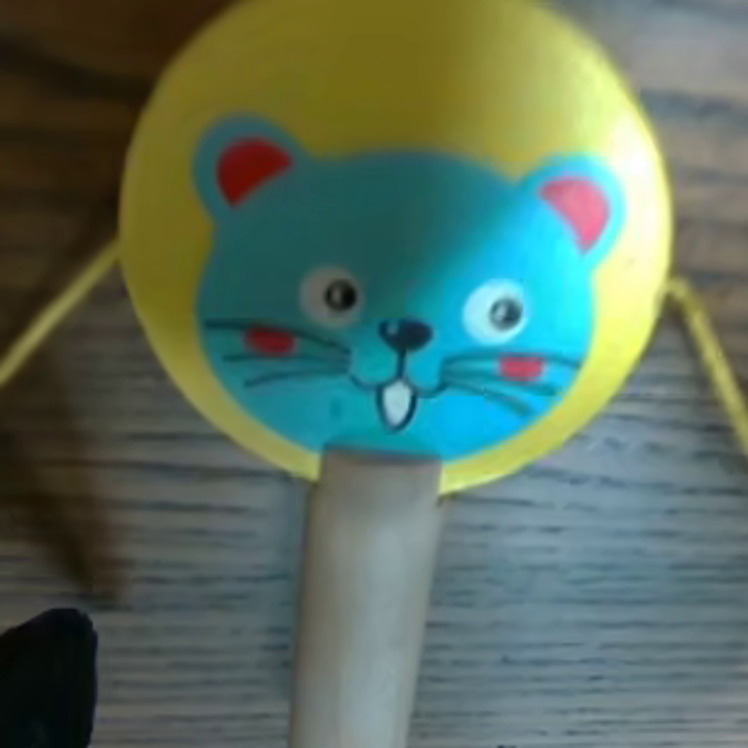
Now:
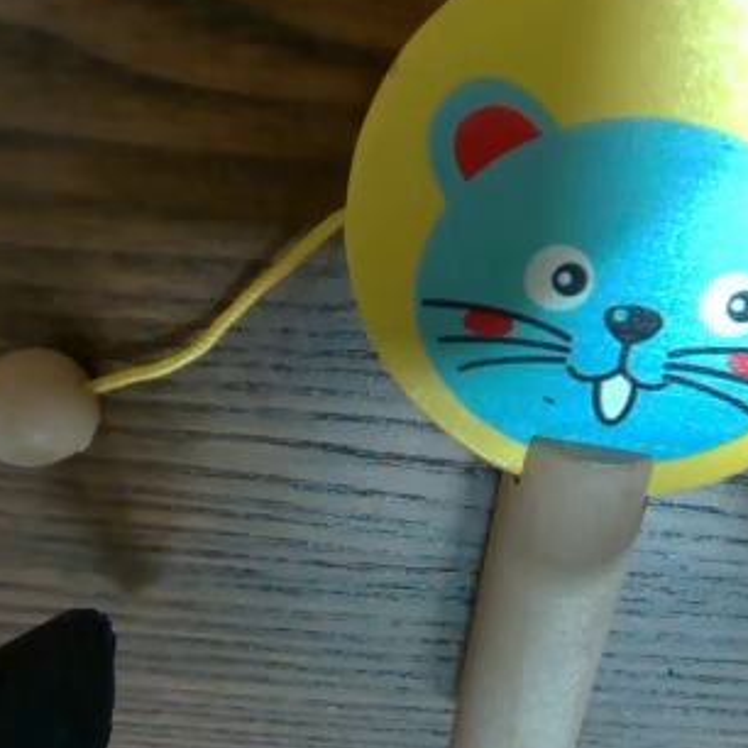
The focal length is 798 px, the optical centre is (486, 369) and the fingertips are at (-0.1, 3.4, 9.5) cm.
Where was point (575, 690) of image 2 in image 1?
[394, 684]
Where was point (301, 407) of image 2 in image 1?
[115, 428]
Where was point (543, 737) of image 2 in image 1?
[369, 731]
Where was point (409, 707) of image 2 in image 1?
[258, 714]
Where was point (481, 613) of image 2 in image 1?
[302, 617]
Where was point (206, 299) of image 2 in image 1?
[0, 326]
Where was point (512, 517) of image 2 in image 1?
[316, 522]
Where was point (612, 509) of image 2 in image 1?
[407, 509]
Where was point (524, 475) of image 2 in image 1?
[320, 481]
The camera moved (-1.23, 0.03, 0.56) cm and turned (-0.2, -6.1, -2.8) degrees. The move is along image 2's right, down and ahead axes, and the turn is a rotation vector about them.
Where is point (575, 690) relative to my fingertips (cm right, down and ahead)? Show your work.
Match in image 1: (394, 684)
Lens distortion: small
Corrected for the turn = (394, 684) rotated by (0.2, 6.1, 2.8) degrees = (464, 676)
Shift in x = 464 - 575 = -111 px
Pixels from centre = 464 - 486 = -22 px
Depth = (focal length · move right - pixels from centre · move ahead) / shift = (798 · (-1.23) - (-22) · 0.56) / (-111) = (-981.54 - (-12.32)) / (-111) = -969.22 / (-111) = 8.7 cm
Right of the camera = (x - centre x) · depth / focal length = (575 - 486) · 8.7 / 798 = 1.0 cm
Down from the camera = (y - centre y) · depth / focal length = (690 - 369) · 8.7 / 798 = 3.5 cm
Offset = (right, down, depth) - fingertips = (1.0, 3.5, 8.7) - (-0.1, 3.4, 9.5) = (1.1, 0.1, -0.8) cm
If I closed now, would that point be between the fingertips? yes
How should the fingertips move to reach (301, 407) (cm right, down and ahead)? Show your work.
Match in image 1: (115, 428)
Lens distortion: small
Corrected for the turn = (115, 428) rotated by (0.2, 6.1, 2.8) degrees = (212, 407)
Shift in x = 212 - 301 = -89 px
Pixels from centre = 212 - 486 = -274 px
Depth = (focal length · move right - pixels from centre · move ahead) / shift = (798 · (-1.23) - (-274) · 0.56) / (-89) = (-981.54 - (-153.44)) / (-89) = -828.1 / (-89) = 9.3 cm
Right of the camera = (x - centre x) · depth / focal length = (301 - 486) · 9.3 / 798 = -2.2 cm
Down from the camera = (y - centre y) · depth / focal length = (407 - 369) · 9.3 / 798 = 0.4 cm
Offset = (right, down, depth) - fingertips = (-2.2, 0.4, 9.3) - (-0.1, 3.4, 9.5) = (-2.1, -3.0, -0.2) cm
If I closed now, would that point be between the fingertips? no
